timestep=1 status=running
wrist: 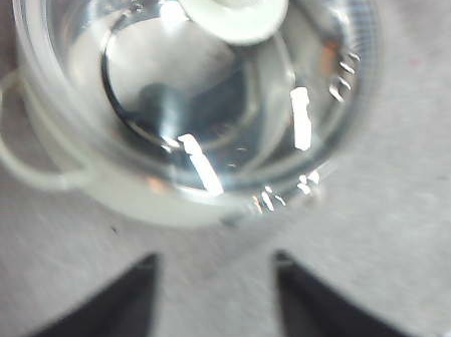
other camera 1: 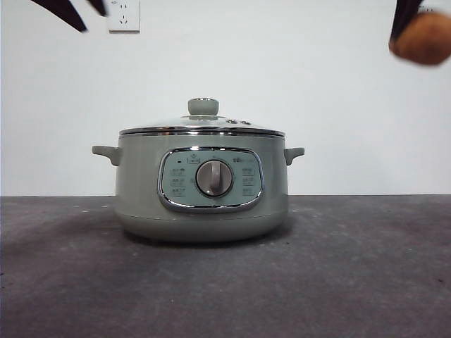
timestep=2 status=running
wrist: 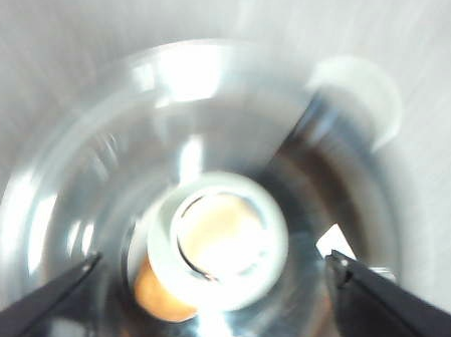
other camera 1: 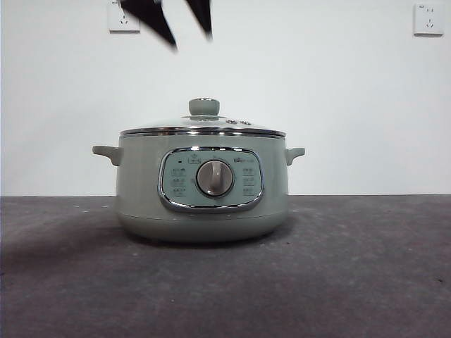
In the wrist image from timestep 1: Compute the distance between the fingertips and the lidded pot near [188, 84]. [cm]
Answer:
Around 30.5 centimetres
